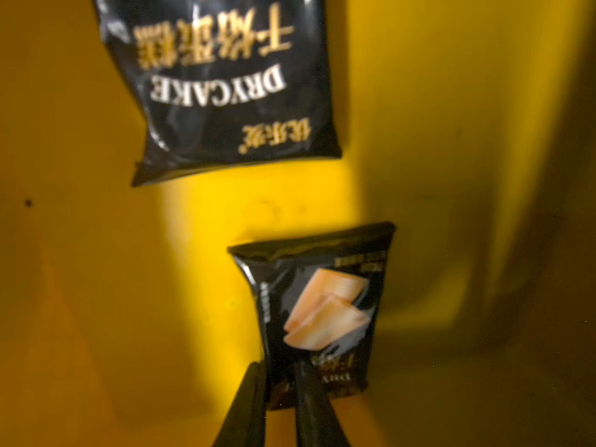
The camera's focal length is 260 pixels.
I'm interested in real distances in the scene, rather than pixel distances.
Point (157, 390) and point (364, 295) are 8.7 centimeters apart.
Point (438, 252) and point (156, 236) are 9.8 centimeters apart.
Point (126, 154) and point (185, 208) are 2.0 centimeters apart.
Along the camera's viewing axis, point (157, 390) is 9.7 centimeters out.
